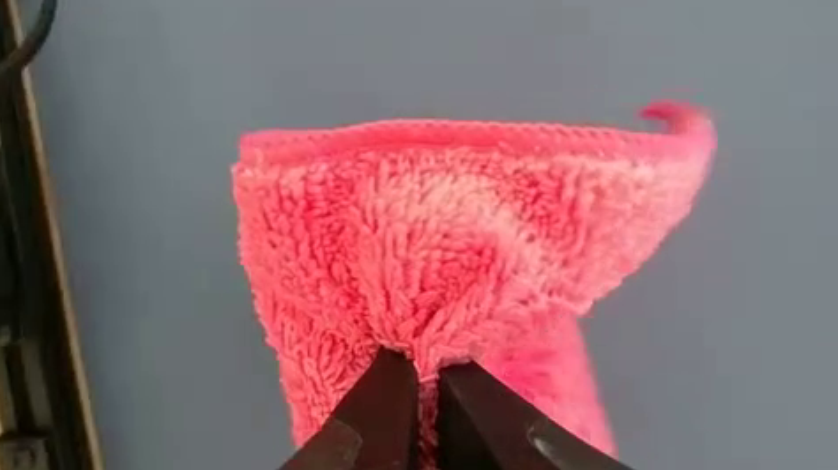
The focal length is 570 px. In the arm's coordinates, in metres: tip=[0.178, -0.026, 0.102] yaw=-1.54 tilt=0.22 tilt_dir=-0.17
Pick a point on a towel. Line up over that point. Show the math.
Towel: pixel (418, 343)
Where the gripper would land: (384, 283)
Error right in the image ~ -0.002 m
Error up in the image ~ 0.008 m (as if seen from straight overhead; perspective puts the point's pixel below the landing spot)
Image right, in the arm's axes = (cos(yaw), sin(yaw)) = (cos(-1.54), sin(-1.54)) = (0.031, -1.000)
Image up, in the arm's axes = (-sin(yaw), cos(yaw)) = (1.000, 0.031)
Move = error right * image right + error up * image up = -0.002 * (0.031, -1.000) + 0.008 * (1.000, 0.031) = (0.008, 0.002) m
New position = tip + move = (0.178, -0.026) + (0.008, 0.002) = (0.186, -0.024) m
Distance to move = sqrt(0.008**2 + 0.002**2) = 0.008 m
Already lined up (within 0.02 m)? 0.008 < 0.02, so yes
